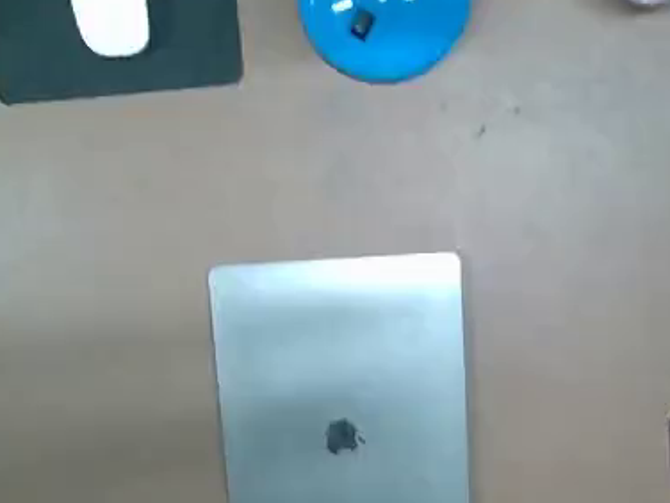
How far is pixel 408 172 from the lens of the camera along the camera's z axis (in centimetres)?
57.7

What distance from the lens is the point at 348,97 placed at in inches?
22.80

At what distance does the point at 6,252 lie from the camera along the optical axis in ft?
1.996

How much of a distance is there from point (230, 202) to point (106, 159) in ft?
0.359

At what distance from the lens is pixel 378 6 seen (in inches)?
22.21

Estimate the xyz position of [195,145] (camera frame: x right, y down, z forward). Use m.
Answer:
(-0.114, -0.086, 0.591)

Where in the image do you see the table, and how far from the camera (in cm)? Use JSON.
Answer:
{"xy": [8, 280], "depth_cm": 60.9}

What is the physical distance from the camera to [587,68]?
562 millimetres

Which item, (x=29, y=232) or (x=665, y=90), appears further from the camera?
(x=29, y=232)

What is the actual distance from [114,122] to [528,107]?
0.340 m

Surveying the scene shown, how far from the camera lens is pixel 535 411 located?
0.575m

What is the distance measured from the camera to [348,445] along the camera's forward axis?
1.930 feet

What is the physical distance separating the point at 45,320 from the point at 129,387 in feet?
0.301

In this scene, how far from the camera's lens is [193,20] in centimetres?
58.7

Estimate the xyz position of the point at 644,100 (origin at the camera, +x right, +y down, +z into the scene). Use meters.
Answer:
(0.253, -0.123, 0.559)

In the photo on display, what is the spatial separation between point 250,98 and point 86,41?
5.52 inches
